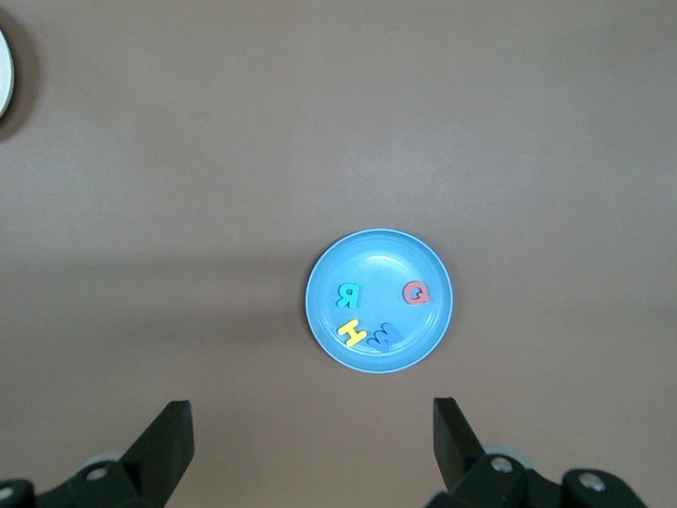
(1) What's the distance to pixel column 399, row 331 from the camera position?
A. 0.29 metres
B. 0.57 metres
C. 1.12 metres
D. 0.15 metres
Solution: B. 0.57 metres
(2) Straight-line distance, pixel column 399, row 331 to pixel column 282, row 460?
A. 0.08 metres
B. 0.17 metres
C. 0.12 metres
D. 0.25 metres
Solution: D. 0.25 metres
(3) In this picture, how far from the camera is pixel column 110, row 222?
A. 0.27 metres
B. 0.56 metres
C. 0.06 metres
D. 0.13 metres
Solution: B. 0.56 metres
